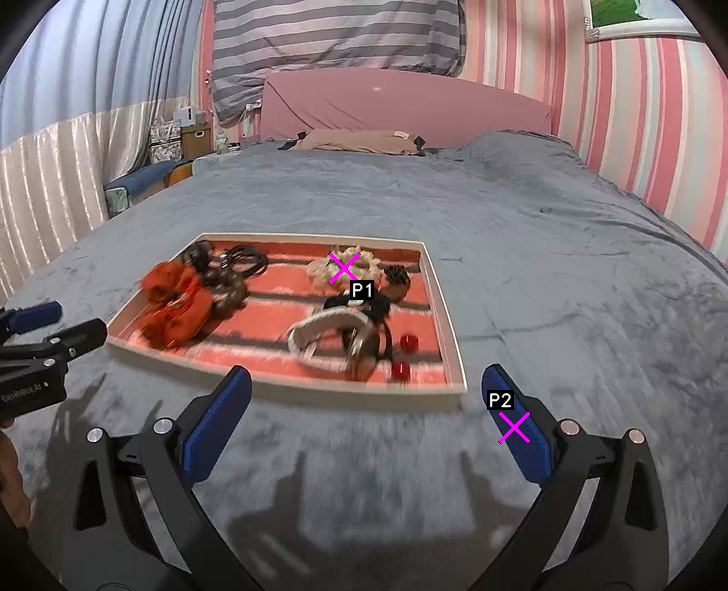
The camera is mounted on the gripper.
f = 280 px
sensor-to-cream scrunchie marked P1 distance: 32.9 centimetres
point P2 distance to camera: 7.9 centimetres
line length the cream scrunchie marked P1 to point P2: 27.1 centimetres
